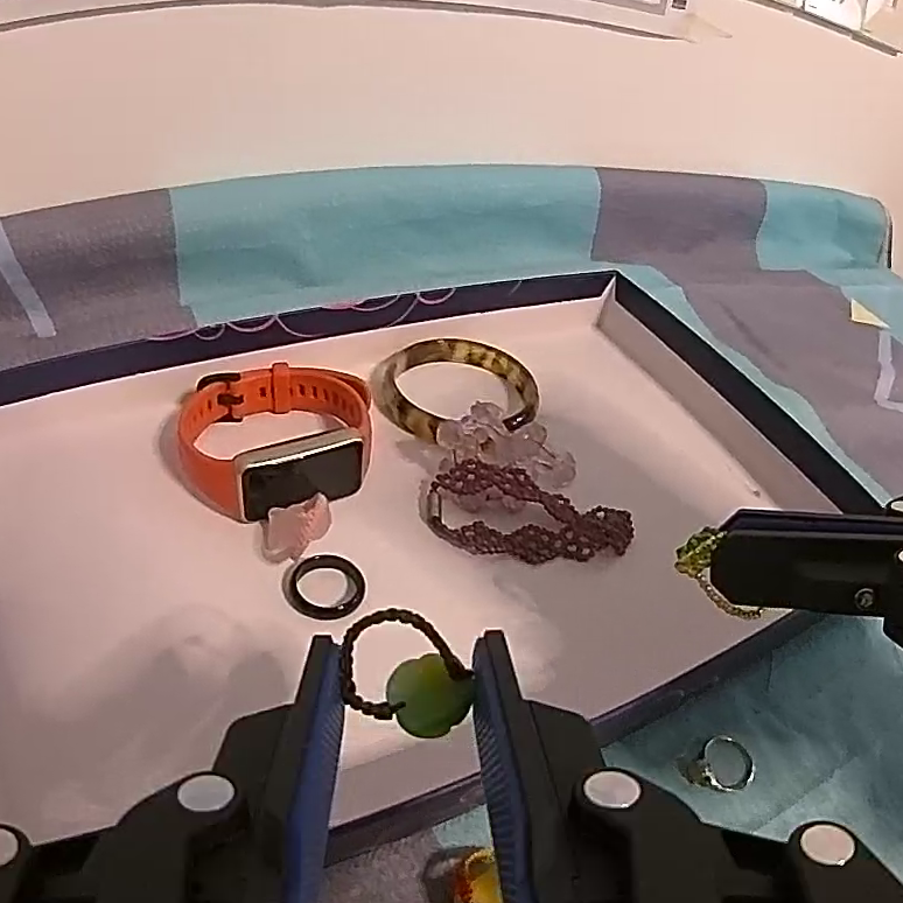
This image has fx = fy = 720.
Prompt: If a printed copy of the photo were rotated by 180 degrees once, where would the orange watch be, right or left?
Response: Right

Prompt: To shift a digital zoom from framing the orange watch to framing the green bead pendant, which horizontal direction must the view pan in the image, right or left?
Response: Right

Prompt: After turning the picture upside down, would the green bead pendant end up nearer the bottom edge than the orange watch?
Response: No

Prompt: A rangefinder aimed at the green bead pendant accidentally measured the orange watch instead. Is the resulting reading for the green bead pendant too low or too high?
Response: Too high

